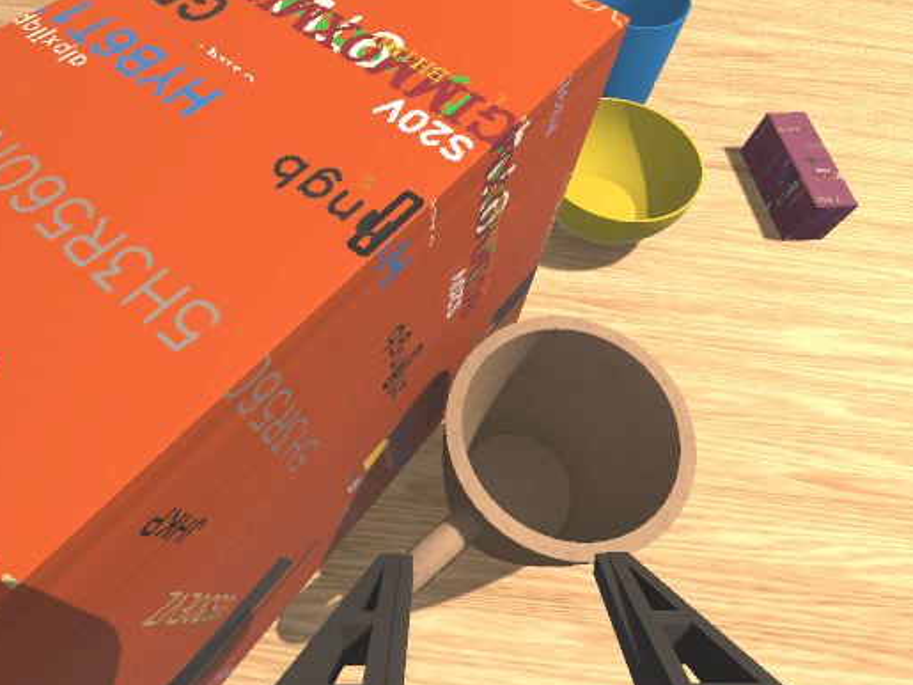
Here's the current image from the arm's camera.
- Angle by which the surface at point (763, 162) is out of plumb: 0 degrees
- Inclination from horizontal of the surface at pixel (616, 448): 86 degrees
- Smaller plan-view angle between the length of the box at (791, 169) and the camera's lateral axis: 84 degrees
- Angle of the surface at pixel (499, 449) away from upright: 90 degrees
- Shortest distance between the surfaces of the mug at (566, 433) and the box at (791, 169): 0.19 metres
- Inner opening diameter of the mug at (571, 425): 0.06 metres
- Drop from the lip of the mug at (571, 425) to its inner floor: 0.09 metres
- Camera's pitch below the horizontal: 63 degrees
